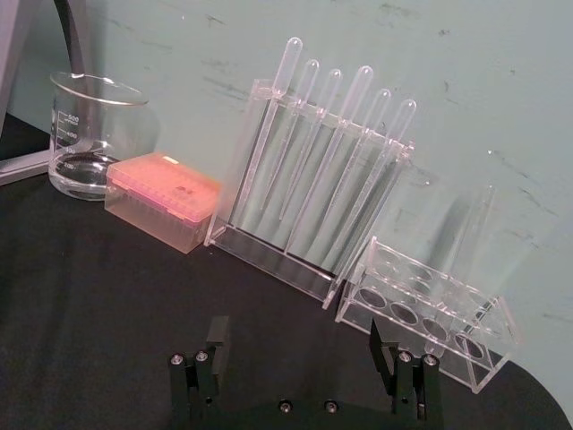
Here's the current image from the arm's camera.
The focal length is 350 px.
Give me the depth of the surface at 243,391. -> 25.8 centimetres
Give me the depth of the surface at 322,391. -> 28.1 centimetres
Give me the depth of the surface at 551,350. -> 39.2 centimetres
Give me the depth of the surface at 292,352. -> 30.6 centimetres
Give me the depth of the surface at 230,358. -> 27.9 centimetres
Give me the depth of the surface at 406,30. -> 32.3 centimetres
